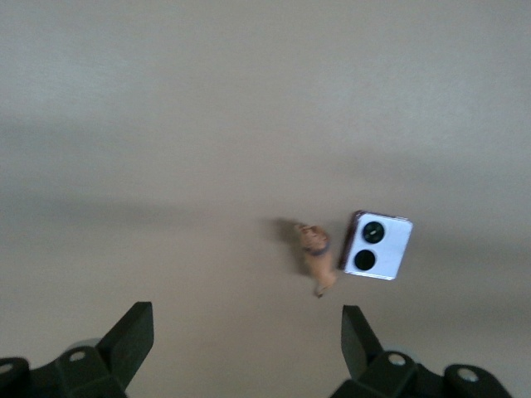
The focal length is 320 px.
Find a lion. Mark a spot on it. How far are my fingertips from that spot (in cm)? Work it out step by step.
Where the fingertips would meet: at (247, 324), depth ≈ 16.4 cm
Lion: at (317, 255), depth ≈ 36.7 cm
Forward = object depth - fingertip depth = 36.7 - 16.4 = 20.3 cm
Right of the fingertips ≈ 6.6 cm
Down from the fingertips ≈ -0.1 cm
Distance = sqrt(forward^2 + right^2 + down^2) = sqrt(20.3^2 + 6.6^2 + (-0.1)^2) = 21.3 cm
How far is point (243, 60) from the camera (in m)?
0.366
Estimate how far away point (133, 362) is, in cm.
13.0
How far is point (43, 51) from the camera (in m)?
0.349
